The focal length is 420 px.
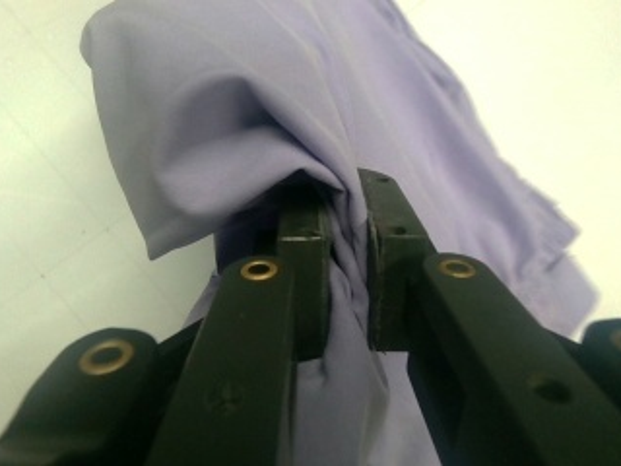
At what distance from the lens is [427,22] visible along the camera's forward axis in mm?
239

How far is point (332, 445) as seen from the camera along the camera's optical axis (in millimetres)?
88

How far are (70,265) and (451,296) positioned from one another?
158 mm

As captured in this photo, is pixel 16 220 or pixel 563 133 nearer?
pixel 16 220

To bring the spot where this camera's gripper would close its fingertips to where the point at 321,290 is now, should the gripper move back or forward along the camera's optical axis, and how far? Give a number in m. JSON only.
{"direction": "back", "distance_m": 0.022}

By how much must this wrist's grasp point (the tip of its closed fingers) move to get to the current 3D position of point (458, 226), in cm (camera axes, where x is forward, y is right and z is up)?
(6.7, 5.7, -0.2)

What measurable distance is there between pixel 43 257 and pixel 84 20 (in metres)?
0.120

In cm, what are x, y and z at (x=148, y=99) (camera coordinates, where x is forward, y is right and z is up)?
(10.3, -4.0, 3.3)

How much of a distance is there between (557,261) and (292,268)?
0.174m

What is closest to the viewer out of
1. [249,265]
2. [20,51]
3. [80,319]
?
[249,265]

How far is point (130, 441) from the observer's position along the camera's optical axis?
54 mm

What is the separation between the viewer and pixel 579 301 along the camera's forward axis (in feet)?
0.653

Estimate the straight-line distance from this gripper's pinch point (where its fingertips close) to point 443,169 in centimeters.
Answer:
9.3

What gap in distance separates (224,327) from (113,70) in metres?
0.082

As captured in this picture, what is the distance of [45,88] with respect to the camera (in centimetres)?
19.4

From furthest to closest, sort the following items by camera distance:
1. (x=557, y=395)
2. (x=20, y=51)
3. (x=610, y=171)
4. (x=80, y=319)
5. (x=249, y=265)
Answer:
1. (x=610, y=171)
2. (x=20, y=51)
3. (x=80, y=319)
4. (x=249, y=265)
5. (x=557, y=395)

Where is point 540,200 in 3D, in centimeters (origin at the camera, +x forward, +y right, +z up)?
(21.1, 11.6, 1.6)

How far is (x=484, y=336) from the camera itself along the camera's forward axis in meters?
0.061

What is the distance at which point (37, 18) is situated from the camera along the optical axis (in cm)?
20.4

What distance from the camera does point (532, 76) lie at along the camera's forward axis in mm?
238

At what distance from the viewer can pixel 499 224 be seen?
0.615ft

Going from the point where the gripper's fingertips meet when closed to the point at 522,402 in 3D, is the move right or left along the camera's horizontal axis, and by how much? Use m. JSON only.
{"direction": "right", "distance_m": 0.020}

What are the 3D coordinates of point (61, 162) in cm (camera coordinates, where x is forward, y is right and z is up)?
(18.4, -10.9, 3.1)

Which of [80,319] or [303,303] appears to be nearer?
[303,303]

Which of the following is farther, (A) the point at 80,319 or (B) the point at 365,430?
(A) the point at 80,319
